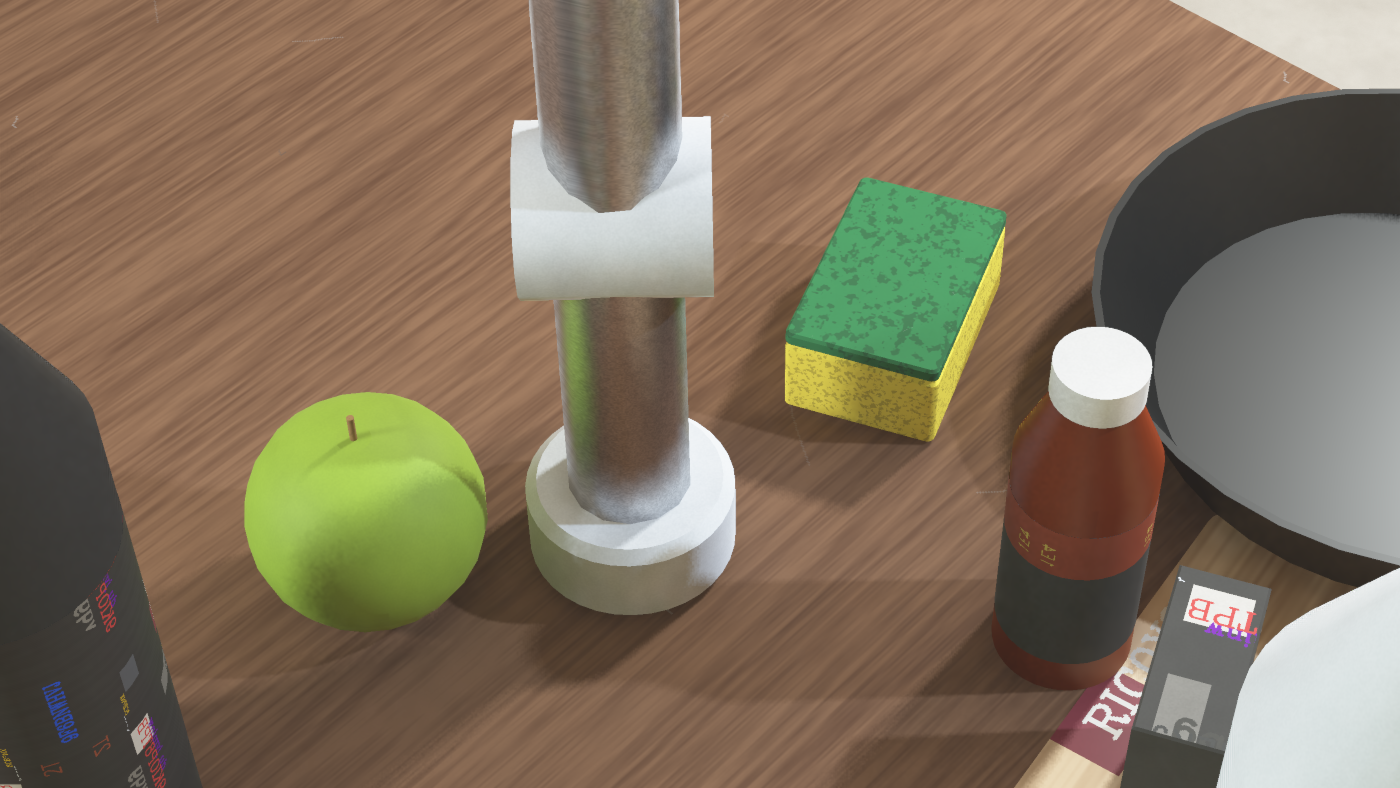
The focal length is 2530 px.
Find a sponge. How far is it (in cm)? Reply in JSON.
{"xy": [894, 308], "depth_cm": 91.4}
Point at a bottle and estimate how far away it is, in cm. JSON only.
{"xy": [1079, 515], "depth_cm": 78.0}
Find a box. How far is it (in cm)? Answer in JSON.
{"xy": [1194, 681], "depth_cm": 74.3}
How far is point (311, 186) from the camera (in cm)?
101.9
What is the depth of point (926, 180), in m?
1.02
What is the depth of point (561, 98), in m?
0.72
